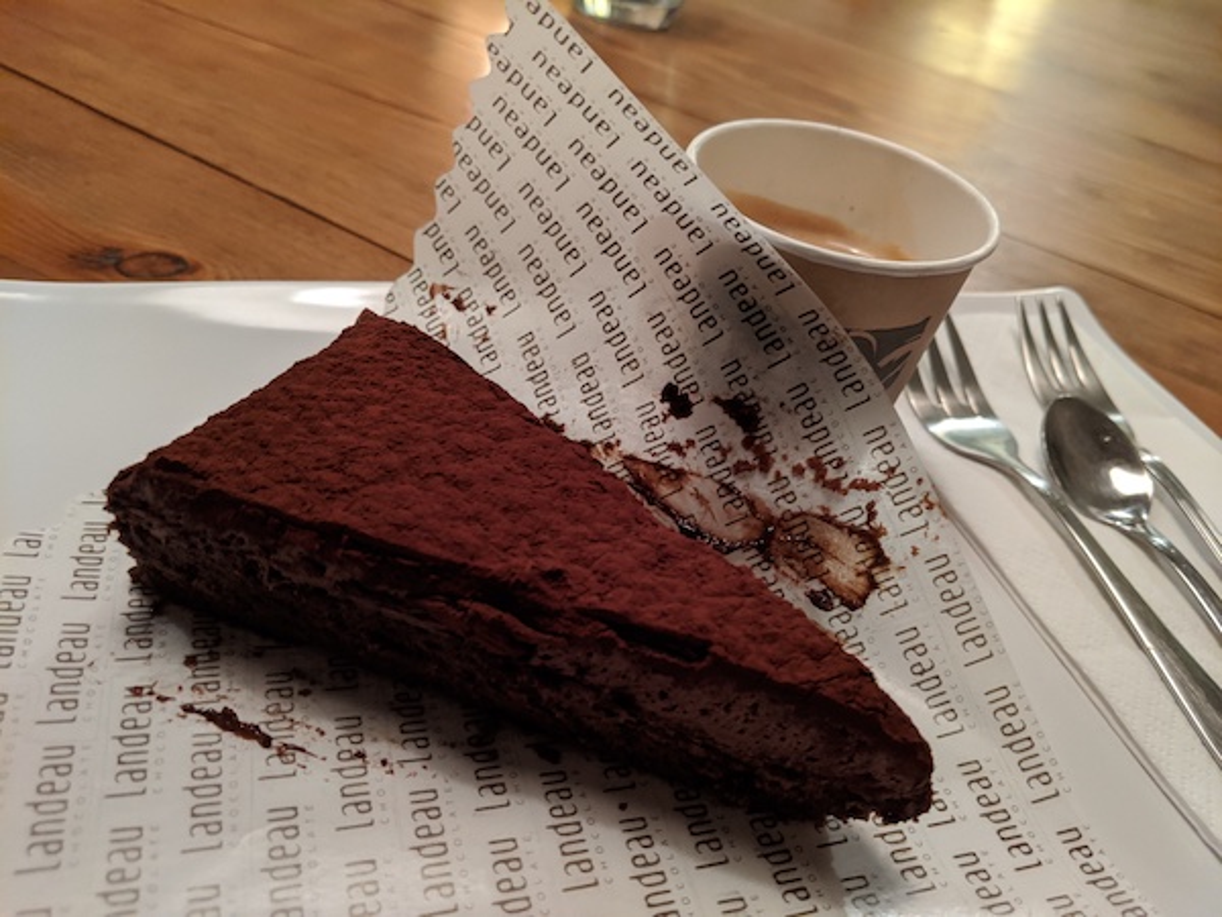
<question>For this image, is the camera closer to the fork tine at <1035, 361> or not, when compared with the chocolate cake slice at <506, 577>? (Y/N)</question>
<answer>N.</answer>
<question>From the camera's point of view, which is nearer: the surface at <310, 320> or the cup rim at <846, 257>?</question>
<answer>Looks like the cup rim at <846, 257>.</answer>
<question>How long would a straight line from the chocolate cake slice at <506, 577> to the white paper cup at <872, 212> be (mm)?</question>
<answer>Estimated: 114 millimetres.</answer>
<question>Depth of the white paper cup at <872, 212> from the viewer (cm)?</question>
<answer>Somewhere near 30.1 centimetres.</answer>
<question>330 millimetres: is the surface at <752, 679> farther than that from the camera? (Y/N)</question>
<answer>N.</answer>
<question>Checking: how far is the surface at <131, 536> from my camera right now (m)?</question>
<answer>The depth is 0.256 metres.</answer>
